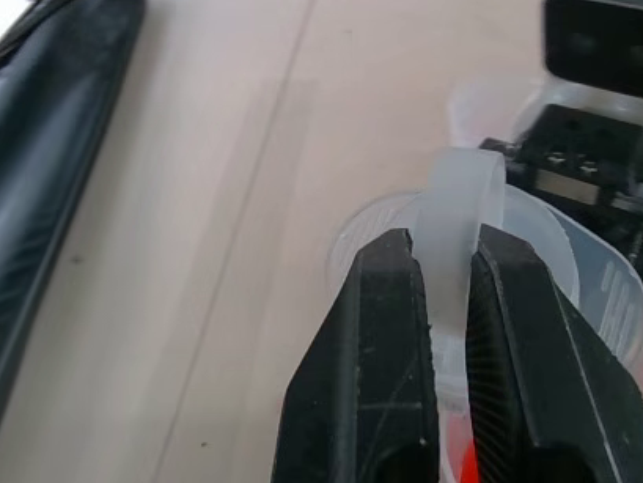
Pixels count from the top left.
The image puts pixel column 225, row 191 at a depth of 15.4 inches.
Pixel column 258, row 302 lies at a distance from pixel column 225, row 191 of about 3.6 inches.
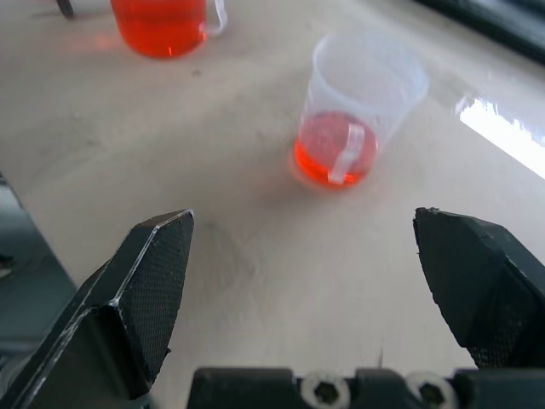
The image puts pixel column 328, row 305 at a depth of 8.0 inches.
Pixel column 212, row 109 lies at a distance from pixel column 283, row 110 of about 2.3 inches.
